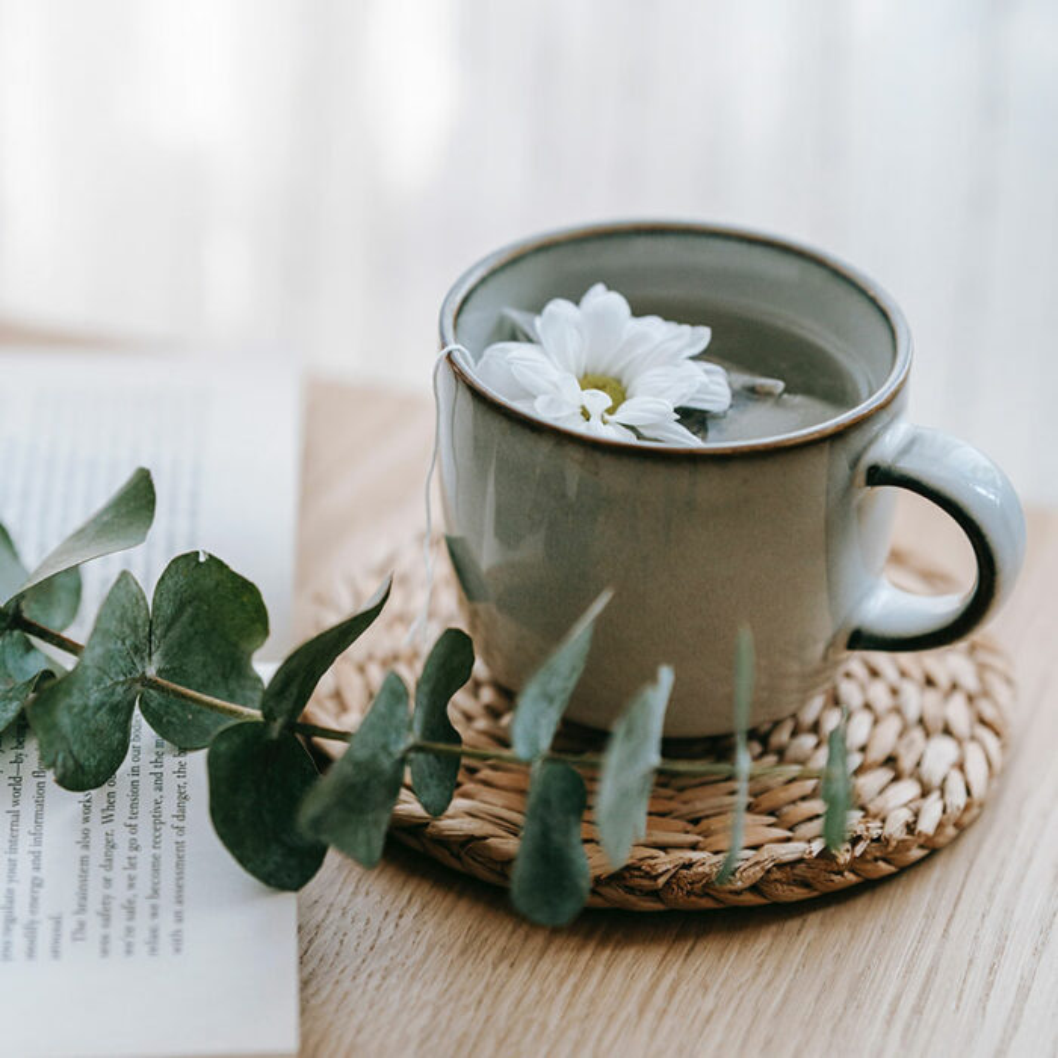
Prompt: Find the depth of the eucalyptus leaf at (739, 751). Use centimeters.
Response: Around 37.6cm.

Prompt: Can you measure the eucalyptus leaf at (739, 751) to the woven straw trivet at (689, 821) (centimeters)?
Response: roughly 8.0cm

Prompt: What depth would a depth sensor at the camera report for the eucalyptus stem at (414, 747) (centimeters)?
Response: I'd say 41.0cm.

Prompt: Tell me if the white daisy flower at (606, 371) is beyond 90cm from the camera. Write 1 for yes and 0 for no.
Response: 0

Prompt: Give an estimate of the distance between the ceramic mug at (700, 499) and the surface at (587, 366). Use centimeters.
Response: My estimate is 5.4cm.

